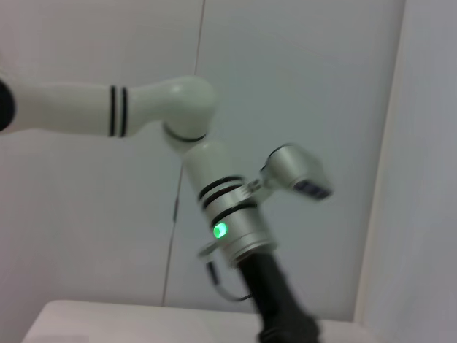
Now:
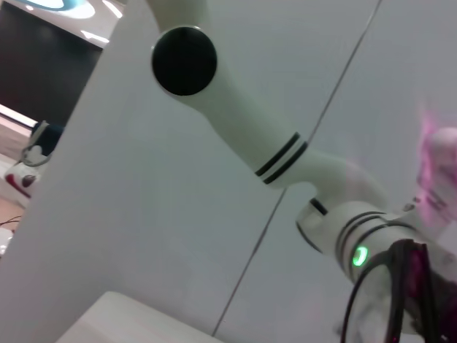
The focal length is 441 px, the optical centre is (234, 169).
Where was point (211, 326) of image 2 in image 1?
[158, 299]
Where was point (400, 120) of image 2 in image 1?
[268, 62]
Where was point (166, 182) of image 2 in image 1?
[69, 186]
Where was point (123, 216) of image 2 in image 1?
[39, 230]
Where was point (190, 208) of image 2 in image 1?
[102, 202]
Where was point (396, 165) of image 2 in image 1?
[276, 104]
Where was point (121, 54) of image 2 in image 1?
out of view
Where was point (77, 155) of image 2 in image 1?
out of view
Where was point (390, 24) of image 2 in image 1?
out of view
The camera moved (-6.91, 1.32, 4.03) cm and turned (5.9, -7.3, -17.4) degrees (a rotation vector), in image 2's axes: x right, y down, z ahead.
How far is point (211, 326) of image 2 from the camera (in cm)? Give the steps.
Match in image 1: (158, 299)
Lens distortion: small
With the camera's turn undone = (158, 299) rotated by (-5.9, 7.3, 17.4) degrees = (170, 325)
Parallax in x = 170 - 211 = -41 px
Pixels from centre = 170 - 234 = -64 px
Depth = (focal length × move right - pixels from centre × move ahead) / parallax = (441 × (-6.91) - (-64) × 4.03) / (-41) = (-3047.31 - (-257.92)) / (-41) = -2789.39 / (-41) = 68.0 cm
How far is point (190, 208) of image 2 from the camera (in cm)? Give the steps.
Match in image 1: (102, 202)
Lens distortion: small
With the camera's turn undone = (102, 202) rotated by (-5.9, 7.3, 17.4) degrees = (149, 214)
Parallax in x = 149 - 190 = -41 px
Pixels from centre = 149 - 234 = -85 px
Depth = (focal length × move right - pixels from centre × move ahead) / parallax = (441 × (-6.91) - (-85) × 4.03) / (-41) = (-3047.31 - (-342.55)) / (-41) = -2704.76 / (-41) = 66.0 cm
